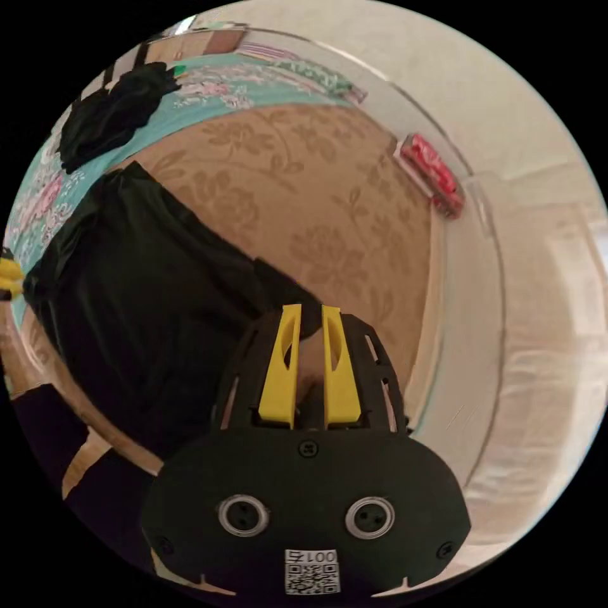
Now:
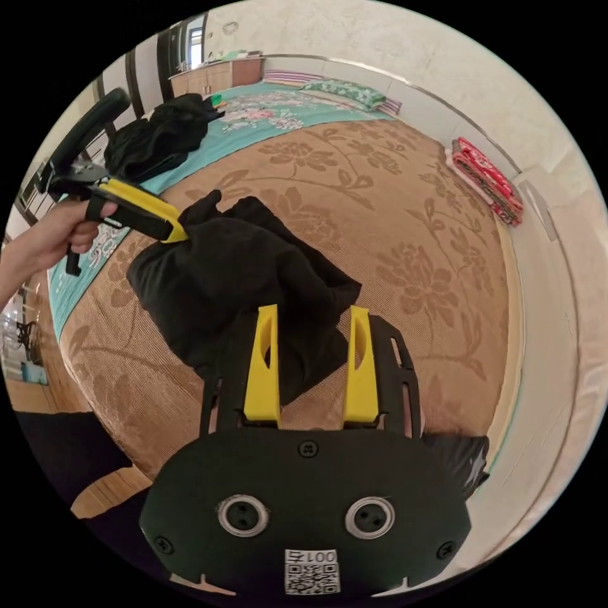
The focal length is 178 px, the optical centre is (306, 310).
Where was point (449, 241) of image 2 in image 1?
[369, 226]
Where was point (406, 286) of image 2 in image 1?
[315, 263]
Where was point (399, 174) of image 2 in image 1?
[334, 161]
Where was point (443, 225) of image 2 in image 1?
[366, 211]
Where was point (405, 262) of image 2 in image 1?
[318, 242]
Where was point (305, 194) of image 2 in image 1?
[234, 177]
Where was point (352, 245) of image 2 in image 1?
[269, 226]
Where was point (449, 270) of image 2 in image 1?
[363, 251]
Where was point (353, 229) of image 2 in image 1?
[273, 211]
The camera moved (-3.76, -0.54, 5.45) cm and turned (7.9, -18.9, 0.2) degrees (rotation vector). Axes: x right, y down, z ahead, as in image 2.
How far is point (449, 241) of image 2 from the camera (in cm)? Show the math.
Same point in image 1: (369, 226)
Lens distortion: too large to triangulate
Estimated depth ≈ 32.2 cm
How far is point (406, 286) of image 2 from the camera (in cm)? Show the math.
Same point in image 1: (315, 263)
Lens distortion: too large to triangulate
Estimated depth ≈ 26.1 cm
